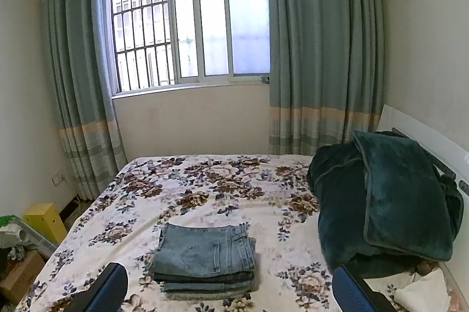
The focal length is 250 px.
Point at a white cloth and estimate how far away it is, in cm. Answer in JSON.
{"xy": [426, 297], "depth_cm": 59.3}
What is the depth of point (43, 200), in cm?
179.9
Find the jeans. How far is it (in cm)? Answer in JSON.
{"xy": [198, 259], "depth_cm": 77.5}
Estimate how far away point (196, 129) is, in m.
1.97
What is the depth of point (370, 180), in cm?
85.8
